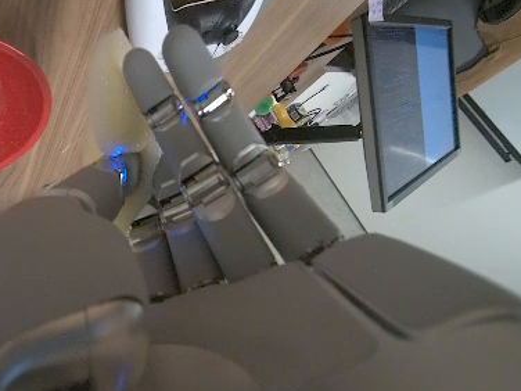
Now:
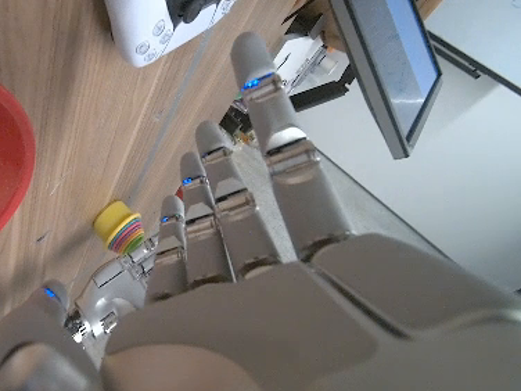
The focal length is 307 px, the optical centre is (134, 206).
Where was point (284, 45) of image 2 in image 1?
[323, 75]
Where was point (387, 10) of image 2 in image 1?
[415, 73]
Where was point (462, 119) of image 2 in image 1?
[482, 198]
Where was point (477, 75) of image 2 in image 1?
[508, 159]
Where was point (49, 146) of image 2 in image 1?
[67, 114]
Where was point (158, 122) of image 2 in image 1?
hidden
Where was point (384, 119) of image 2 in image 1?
[373, 172]
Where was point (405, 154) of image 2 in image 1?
[382, 209]
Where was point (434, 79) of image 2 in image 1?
[447, 151]
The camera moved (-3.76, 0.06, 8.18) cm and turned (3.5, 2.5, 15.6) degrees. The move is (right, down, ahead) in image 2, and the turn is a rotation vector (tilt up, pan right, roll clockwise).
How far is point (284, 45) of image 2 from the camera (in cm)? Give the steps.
Same point in image 1: (323, 75)
Lens distortion: small, but non-square pixels can throw off triangulation
Depth by eye ≈ 126.8 cm
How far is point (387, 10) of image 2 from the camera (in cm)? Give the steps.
Same point in image 1: (415, 73)
Lens distortion: small, but non-square pixels can throw off triangulation
Depth by eye ≈ 72.9 cm
